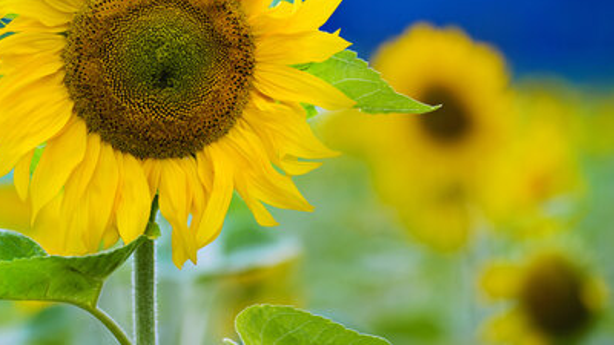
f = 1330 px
**Question:** Depth of the dark brown disk florets at <160, 63> from the viewer? Report lengths in cm. Return JSON.
**Answer:** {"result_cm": 72.5}

**Question:** How far does the yellow petal at <177, 206> lie from the point of view of this shot? Report lengths in cm. Return JSON.
**Answer:** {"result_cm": 69.8}

**Question:** Give me the depth of the sunflower leaf at <19, 270>. Report lengths in cm. Return JSON.
**Answer:** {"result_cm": 62.6}

**Question:** Depth of the bright yellow ray petal at <215, 195> from the viewer? Report lengths in cm. Return JSON.
**Answer:** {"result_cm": 70.1}

**Question:** I need the actual distance from the surface at <266, 121> to the dark brown disk florets at <160, 63>, not the on-screen one. Report lengths in cm. Return JSON.
**Answer:** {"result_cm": 6.6}

